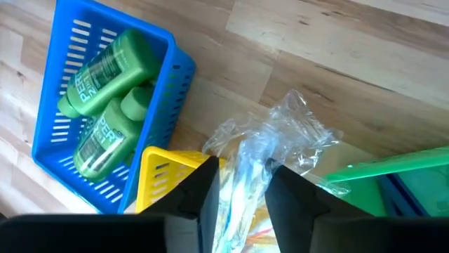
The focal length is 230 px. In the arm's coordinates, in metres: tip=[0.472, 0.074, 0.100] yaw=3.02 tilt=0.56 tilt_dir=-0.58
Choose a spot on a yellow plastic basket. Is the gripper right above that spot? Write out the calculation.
Yellow plastic basket: pixel (165, 175)
Where the gripper would land: (247, 168)
Offset right in the picture ≈ -0.075 m
Offset up in the picture ≈ -0.021 m
Picture right, in the arm's axes = (cos(yaw), sin(yaw)) = (cos(3.02), sin(3.02)) = (-0.993, 0.121)
Picture up, in the arm's axes = (-sin(yaw), cos(yaw)) = (-0.121, -0.993)
Move = offset right * picture right + offset up * picture up = -0.075 * (-0.993, 0.121) + (-0.021) * (-0.121, -0.993) = (0.077, 0.012) m
Goal = tip + move = (0.472, 0.074) + (0.077, 0.012) = (0.549, 0.086) m
Distance to move = sqrt(0.077^2 + 0.012^2) = 0.078 m
Lined up (within 0.02 m)? 0.078 >= 0.02, so no
